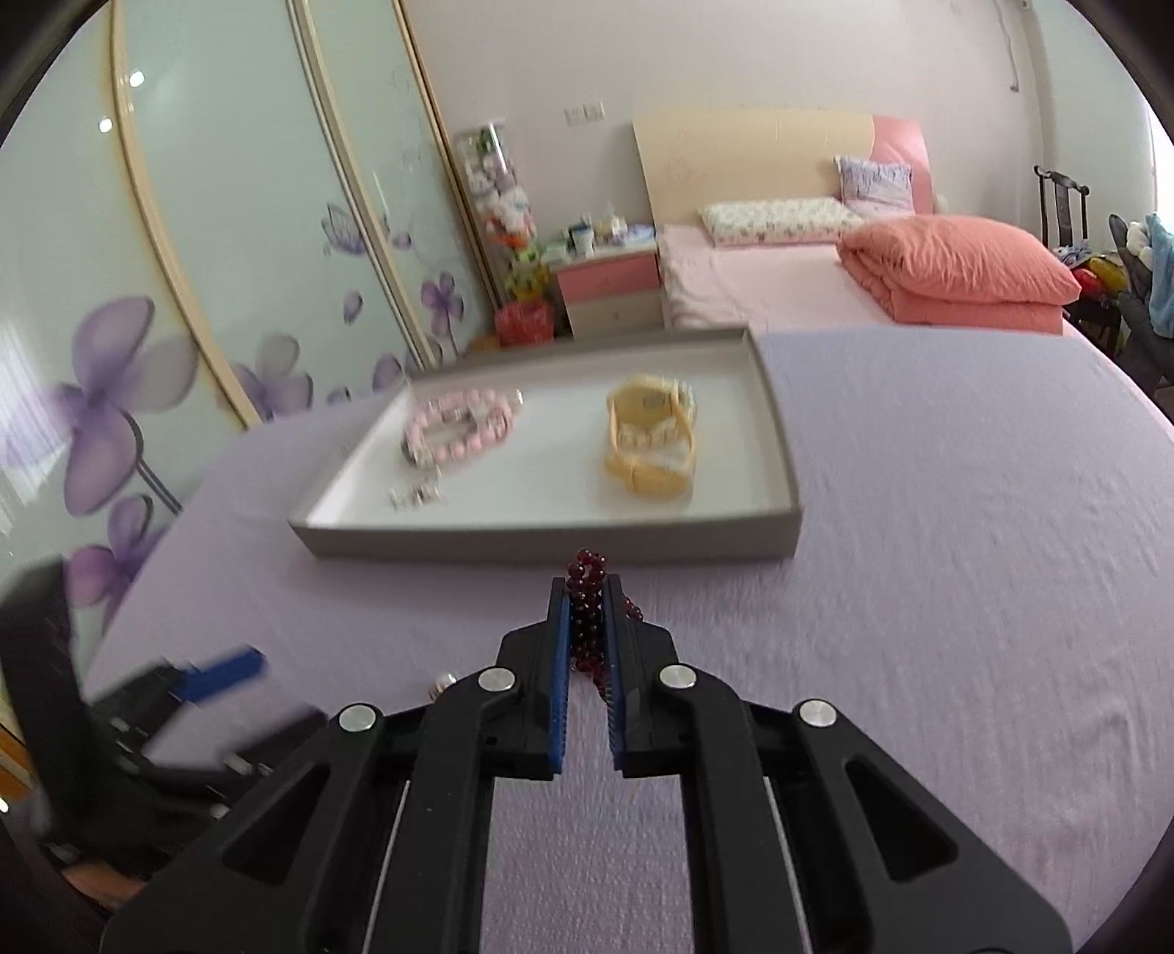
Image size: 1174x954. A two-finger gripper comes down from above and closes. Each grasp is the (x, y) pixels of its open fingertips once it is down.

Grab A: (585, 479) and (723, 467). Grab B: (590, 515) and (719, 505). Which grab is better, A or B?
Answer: A

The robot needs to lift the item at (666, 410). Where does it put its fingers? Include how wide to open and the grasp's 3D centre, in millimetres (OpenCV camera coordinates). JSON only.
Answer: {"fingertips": [[597, 456], [712, 445]], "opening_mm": 73, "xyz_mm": [43, -15, 279]}

